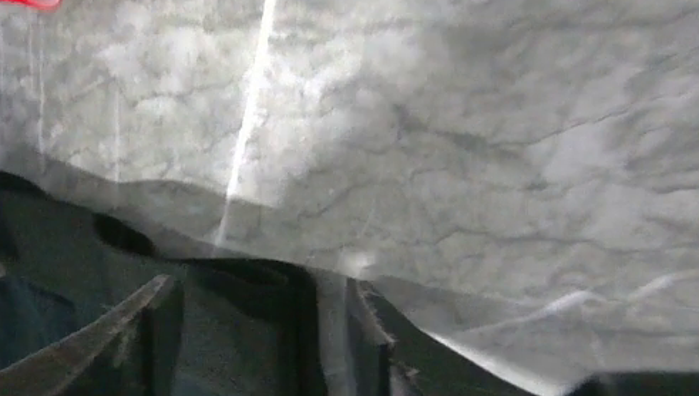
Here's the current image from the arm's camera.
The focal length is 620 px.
**Question:** Which of the spot at pixel (x=516, y=341) or the spot at pixel (x=191, y=353) is the shorter distance from the camera?
**Answer:** spot at pixel (x=516, y=341)

**Question:** Check whether the distance from the camera to the spot at pixel (x=231, y=249) is below 110 mm.
**Answer:** Nope.

**Question:** Check if the spot at pixel (x=541, y=83) is closer to camera than the spot at pixel (x=56, y=362).
**Answer:** Nope.

**Question:** Tell me if the spot at pixel (x=479, y=255) is farther away than the spot at pixel (x=98, y=356).
**Answer:** Yep.

**Question:** How far is the spot at pixel (x=98, y=356) away from the spot at pixel (x=479, y=255)? I need it in mm. No need to be exact. Digits only.
**Answer:** 79

**Question:** how far between the spot at pixel (x=541, y=83) and the spot at pixel (x=191, y=353)
I need it in mm. No need to be exact. Digits only.
**Answer:** 118

